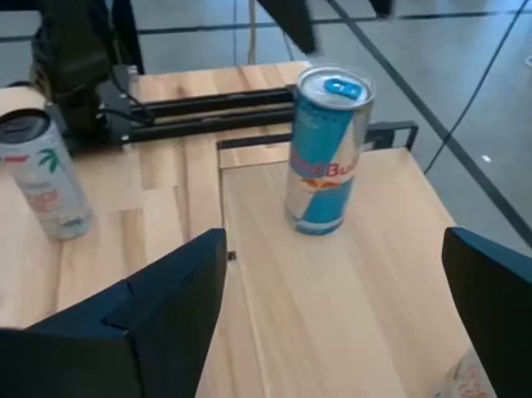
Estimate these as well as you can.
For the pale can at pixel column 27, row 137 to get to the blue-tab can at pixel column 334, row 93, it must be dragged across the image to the right.
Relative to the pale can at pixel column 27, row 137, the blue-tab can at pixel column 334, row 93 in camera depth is closer.
